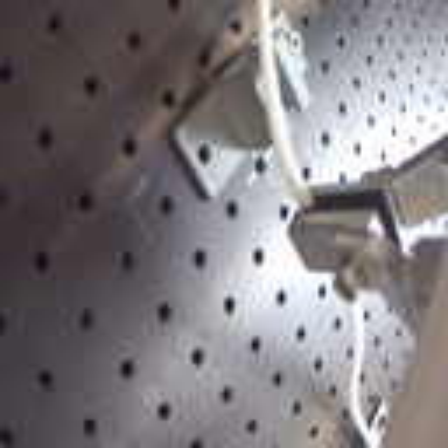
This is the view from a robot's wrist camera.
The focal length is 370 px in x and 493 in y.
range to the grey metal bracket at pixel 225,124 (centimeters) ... 16.2
